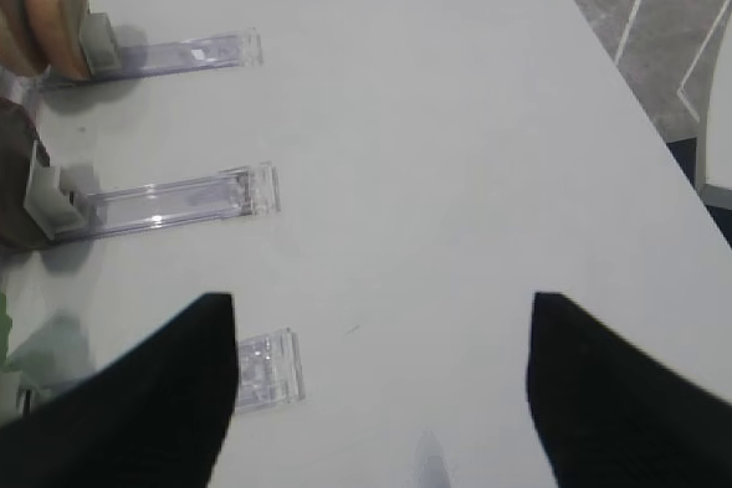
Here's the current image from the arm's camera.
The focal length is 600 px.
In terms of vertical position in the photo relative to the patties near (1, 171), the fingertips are further down.
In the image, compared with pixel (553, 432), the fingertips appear higher.
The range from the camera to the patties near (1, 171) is 28.3 cm.
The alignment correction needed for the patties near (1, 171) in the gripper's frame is 17.5 cm to the left and 2.1 cm down.
